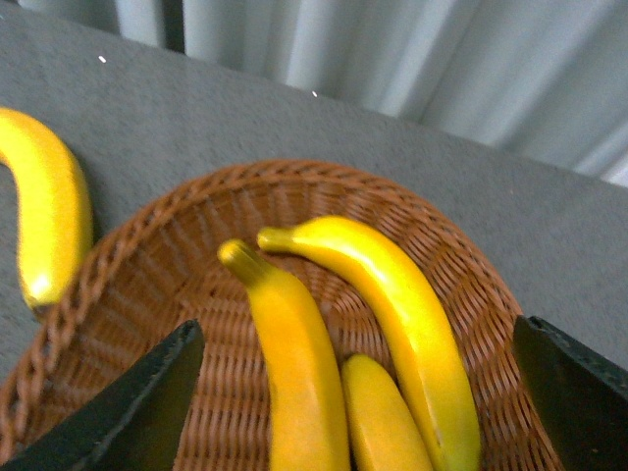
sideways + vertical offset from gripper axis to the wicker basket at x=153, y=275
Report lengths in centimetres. left 10.2cm / down 6.1cm
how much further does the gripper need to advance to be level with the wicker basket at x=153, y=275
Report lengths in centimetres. 10.9cm
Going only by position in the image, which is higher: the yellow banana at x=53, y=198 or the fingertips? the yellow banana at x=53, y=198
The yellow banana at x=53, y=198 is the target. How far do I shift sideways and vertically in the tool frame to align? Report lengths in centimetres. left 17.3cm / down 3.0cm
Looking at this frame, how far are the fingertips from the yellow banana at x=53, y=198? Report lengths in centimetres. 22.9cm
